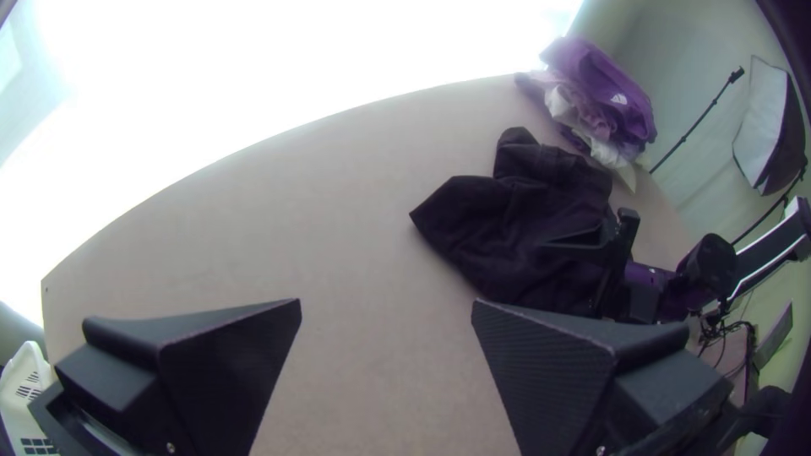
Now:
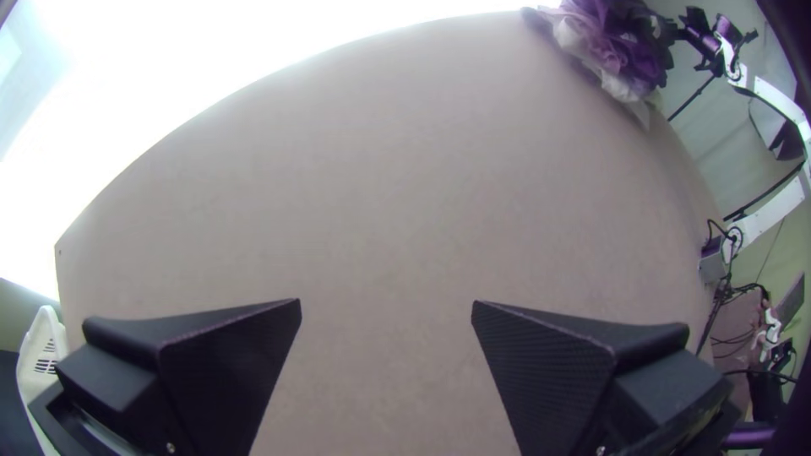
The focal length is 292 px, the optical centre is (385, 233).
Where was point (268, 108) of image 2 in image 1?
[261, 178]
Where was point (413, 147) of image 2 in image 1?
[404, 231]
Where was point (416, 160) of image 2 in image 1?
[407, 245]
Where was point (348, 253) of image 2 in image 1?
[339, 338]
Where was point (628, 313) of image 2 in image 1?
hidden
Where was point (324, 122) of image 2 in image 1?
[318, 200]
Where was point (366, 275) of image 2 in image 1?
[356, 360]
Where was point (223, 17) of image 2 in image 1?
[221, 69]
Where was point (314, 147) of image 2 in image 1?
[307, 226]
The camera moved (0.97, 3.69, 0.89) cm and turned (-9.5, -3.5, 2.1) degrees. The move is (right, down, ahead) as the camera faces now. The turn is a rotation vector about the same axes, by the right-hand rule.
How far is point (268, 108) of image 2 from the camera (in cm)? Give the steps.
Same point in image 1: (261, 178)
Lens distortion: too large to triangulate
Depth ~ 30.9 cm
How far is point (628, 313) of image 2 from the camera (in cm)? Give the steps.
Same point in image 1: hidden, so can't triangulate
Depth ~ 26.3 cm
